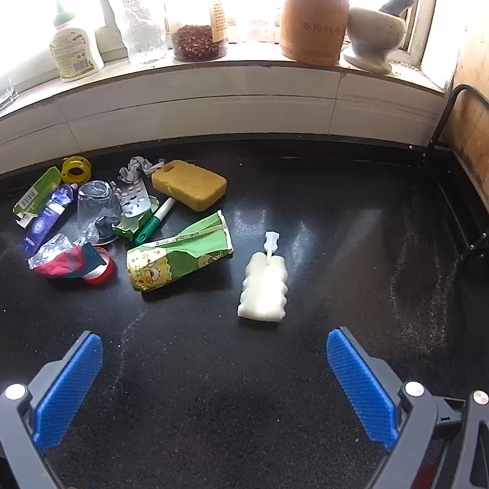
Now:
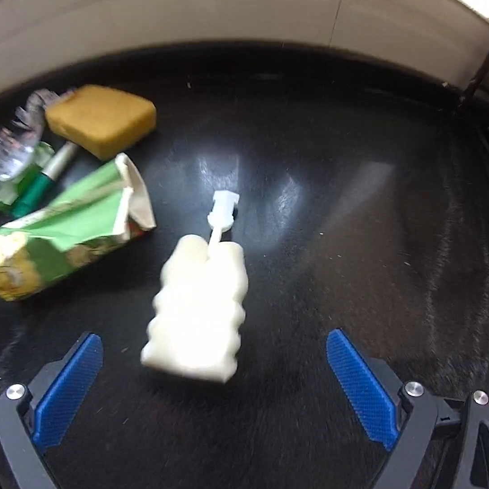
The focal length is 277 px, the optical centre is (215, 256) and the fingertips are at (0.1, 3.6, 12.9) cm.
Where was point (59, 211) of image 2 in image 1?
[185, 238]
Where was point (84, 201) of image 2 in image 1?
[200, 234]
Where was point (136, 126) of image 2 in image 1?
[217, 193]
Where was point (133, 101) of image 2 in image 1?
[213, 176]
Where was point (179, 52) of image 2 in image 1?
[234, 142]
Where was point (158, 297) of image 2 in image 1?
[245, 282]
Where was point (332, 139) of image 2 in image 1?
[333, 201]
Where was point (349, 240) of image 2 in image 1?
[350, 267]
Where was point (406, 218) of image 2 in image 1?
[389, 247]
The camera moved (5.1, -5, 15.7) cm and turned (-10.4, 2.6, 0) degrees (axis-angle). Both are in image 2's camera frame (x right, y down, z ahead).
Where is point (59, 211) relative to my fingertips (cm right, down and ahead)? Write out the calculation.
In image 1: (185, 238)
Lens distortion: too large to triangulate
Depth by eye ≈ 15.8 cm
Right of the camera ≈ -10.2 cm
Down from the camera ≈ -3.0 cm
From the fingertips = (right, down, depth) - fingertips = (-10.2, -3.0, 15.8) - (0.1, 3.6, 12.9) = (-10.3, -6.6, 2.9) cm
Between the fingers? no
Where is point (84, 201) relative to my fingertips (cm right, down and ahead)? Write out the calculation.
In image 1: (200, 234)
Lens distortion: too large to triangulate
Depth by eye ≈ 15.9 cm
Right of the camera ≈ -8.3 cm
Down from the camera ≈ -3.5 cm
From the fingertips = (right, down, depth) - fingertips = (-8.3, -3.5, 15.9) - (0.1, 3.6, 12.9) = (-8.4, -7.1, 3.0) cm
Between the fingers? no
